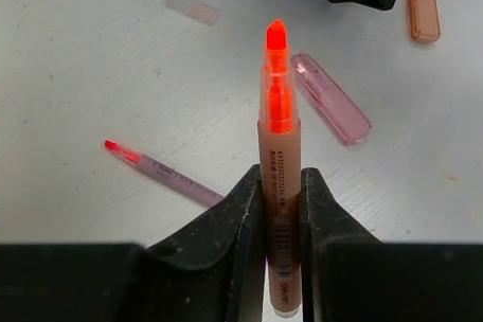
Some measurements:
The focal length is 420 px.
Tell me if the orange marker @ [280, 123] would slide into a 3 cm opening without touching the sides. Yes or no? yes
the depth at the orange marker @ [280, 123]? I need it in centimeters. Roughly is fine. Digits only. 10
